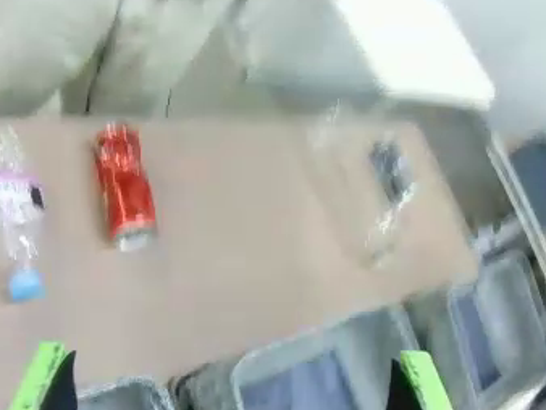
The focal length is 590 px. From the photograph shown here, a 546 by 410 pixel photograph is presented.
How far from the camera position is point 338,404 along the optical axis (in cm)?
70.6

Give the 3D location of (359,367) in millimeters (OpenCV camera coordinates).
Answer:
(114, 207, 731)

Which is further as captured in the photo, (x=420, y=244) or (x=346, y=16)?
(x=346, y=16)

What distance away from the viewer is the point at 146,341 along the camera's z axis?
0.587 m

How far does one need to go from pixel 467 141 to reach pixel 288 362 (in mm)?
3107

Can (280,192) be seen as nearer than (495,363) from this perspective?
Yes

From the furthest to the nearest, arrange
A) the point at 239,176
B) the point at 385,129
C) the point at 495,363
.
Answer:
the point at 385,129 > the point at 495,363 > the point at 239,176

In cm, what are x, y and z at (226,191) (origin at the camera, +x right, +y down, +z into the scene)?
(-5.9, -1.8, 75.7)

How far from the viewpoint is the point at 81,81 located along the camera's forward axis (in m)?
0.896

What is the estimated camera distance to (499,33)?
313.9 cm

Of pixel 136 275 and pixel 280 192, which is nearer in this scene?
pixel 136 275

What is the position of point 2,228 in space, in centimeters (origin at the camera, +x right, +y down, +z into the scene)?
(-24.7, 2.1, 49.8)

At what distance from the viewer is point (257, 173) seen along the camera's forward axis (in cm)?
80.7

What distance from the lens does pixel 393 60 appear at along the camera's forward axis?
1257 millimetres

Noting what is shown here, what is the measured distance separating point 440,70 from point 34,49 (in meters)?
1.002

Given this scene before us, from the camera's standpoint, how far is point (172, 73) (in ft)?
3.028

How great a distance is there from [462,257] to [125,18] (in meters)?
0.726

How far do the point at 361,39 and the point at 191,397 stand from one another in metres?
0.900

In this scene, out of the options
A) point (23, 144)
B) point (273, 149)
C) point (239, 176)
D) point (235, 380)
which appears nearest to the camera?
point (235, 380)

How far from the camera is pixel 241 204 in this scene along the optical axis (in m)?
0.762

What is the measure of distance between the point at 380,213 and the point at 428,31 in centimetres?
76.2

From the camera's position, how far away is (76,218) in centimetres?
59.9

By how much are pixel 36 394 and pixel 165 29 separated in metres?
0.763
